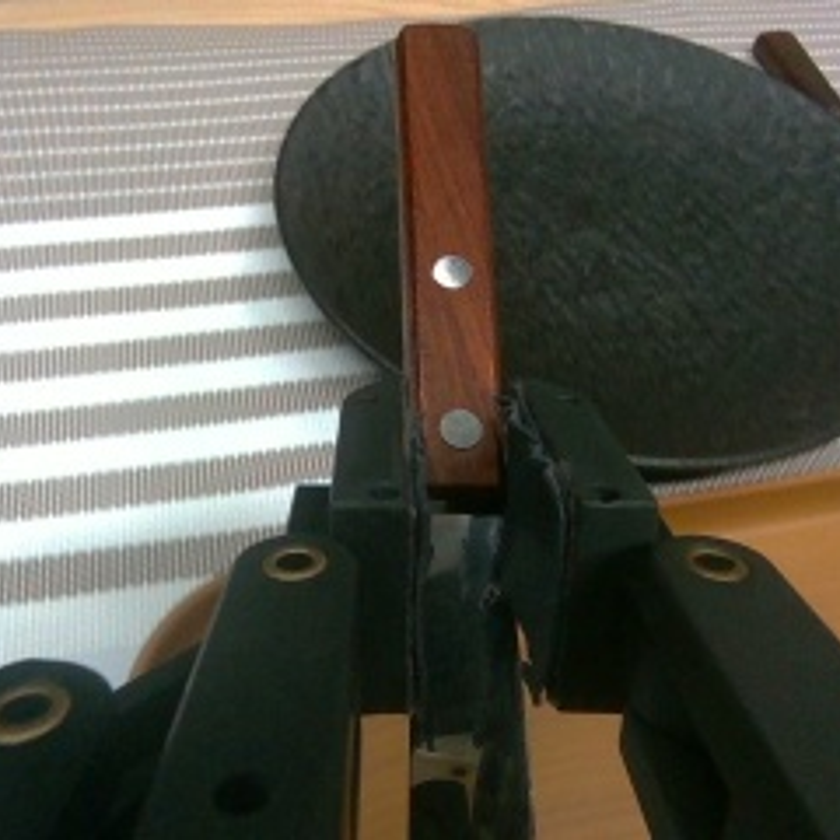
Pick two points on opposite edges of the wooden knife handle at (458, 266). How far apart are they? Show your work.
Actual size ≈ 1.2 cm
Edge pixels: (405, 268), (492, 266)
Size in the image = √((492 - 405)² + (268 - 266)²) = 87 px
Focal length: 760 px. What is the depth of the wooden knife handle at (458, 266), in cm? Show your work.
Distance from the camera = focal length · actual size / size in the image = 760 · 1.2 / 87 = 10.5 cm
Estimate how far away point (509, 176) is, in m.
0.264
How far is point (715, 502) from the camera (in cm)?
19.3
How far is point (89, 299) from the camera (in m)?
0.235
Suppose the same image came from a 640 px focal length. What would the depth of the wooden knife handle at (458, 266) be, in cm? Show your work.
Distance from the camera = focal length · actual size / size in the image = 640 · 1.2 / 87 = 8.8 cm
